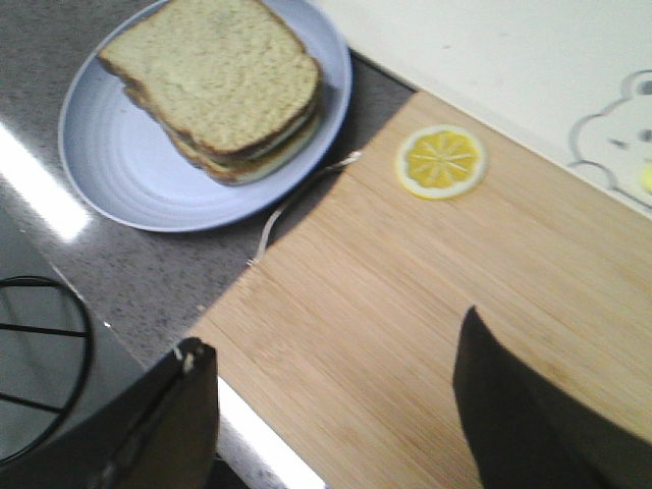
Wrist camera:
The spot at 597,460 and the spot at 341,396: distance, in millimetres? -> Around 236 millimetres, point to point.
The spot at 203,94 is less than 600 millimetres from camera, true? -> yes
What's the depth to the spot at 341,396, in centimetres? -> Depth: 29.0 centimetres.
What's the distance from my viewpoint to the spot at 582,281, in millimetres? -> I'd estimate 295 millimetres.
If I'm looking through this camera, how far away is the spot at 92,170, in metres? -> 0.385 metres.
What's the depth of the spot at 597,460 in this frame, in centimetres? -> 6.5 centimetres.
